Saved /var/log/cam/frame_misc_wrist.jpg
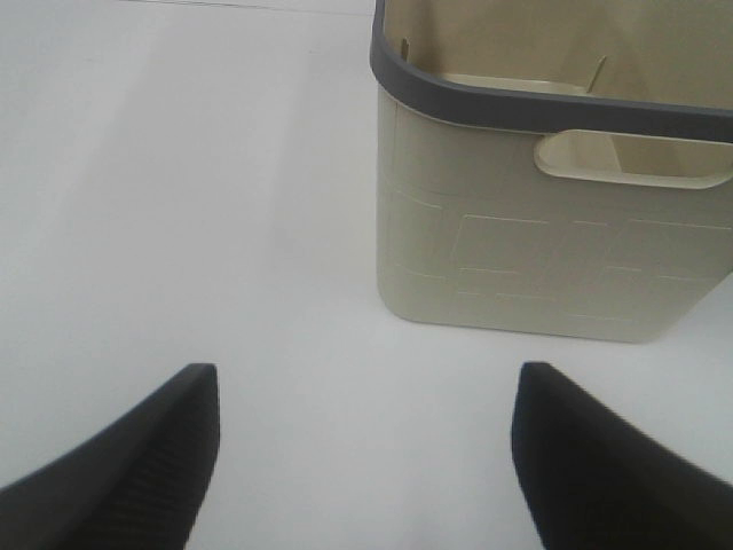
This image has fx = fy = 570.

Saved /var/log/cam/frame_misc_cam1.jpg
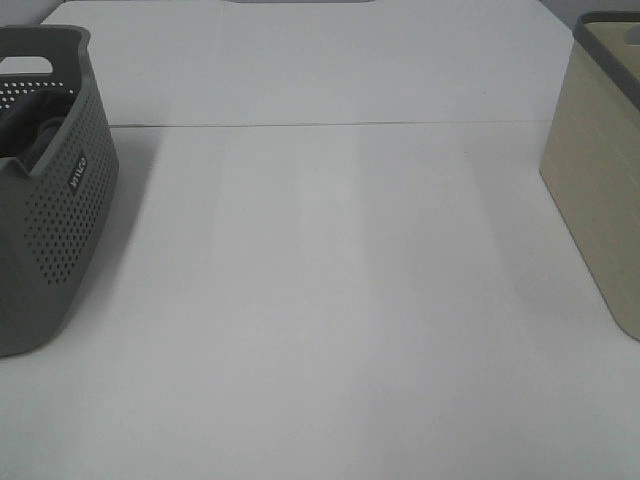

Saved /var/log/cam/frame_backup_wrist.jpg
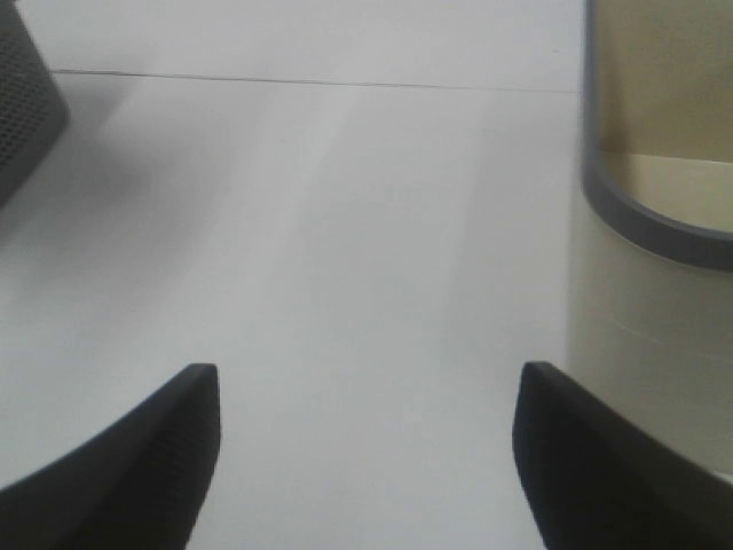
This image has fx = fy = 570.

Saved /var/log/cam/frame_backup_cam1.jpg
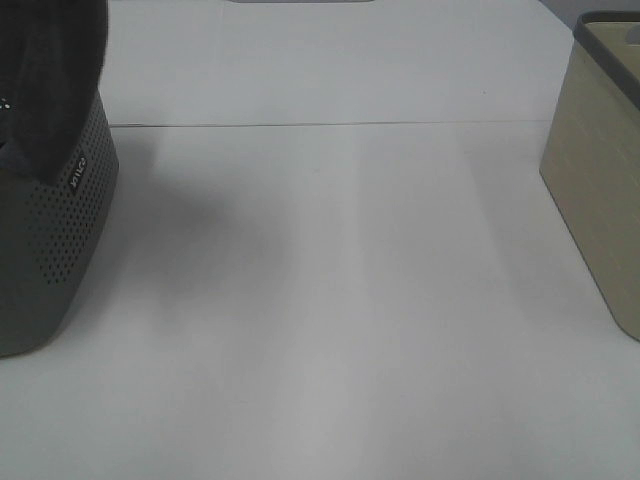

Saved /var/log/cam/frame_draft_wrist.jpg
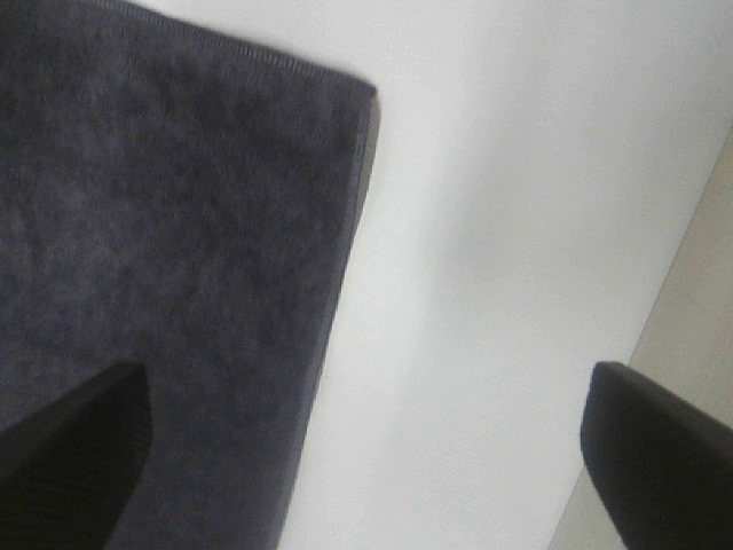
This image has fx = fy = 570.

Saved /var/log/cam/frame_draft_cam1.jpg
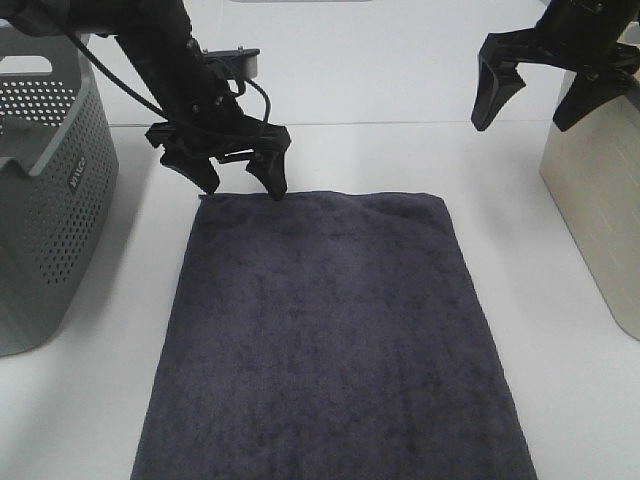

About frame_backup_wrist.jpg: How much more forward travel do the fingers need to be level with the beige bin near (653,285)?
I'd say 13.0 cm.
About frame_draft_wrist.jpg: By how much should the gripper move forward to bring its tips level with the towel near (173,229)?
Estimated 17.3 cm.
